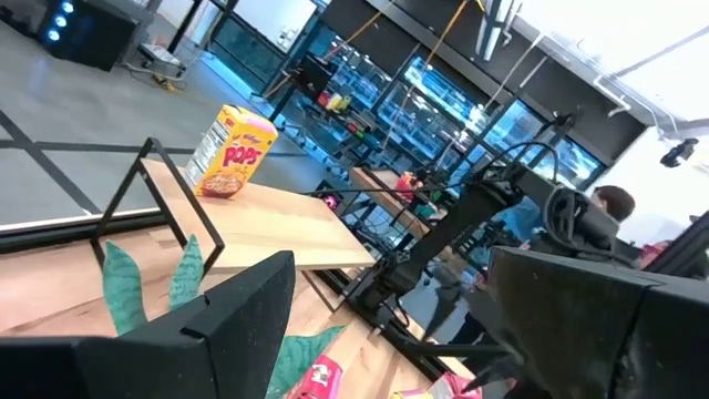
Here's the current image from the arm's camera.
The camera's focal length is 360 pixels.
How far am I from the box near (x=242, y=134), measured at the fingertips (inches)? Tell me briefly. 15.5in away.
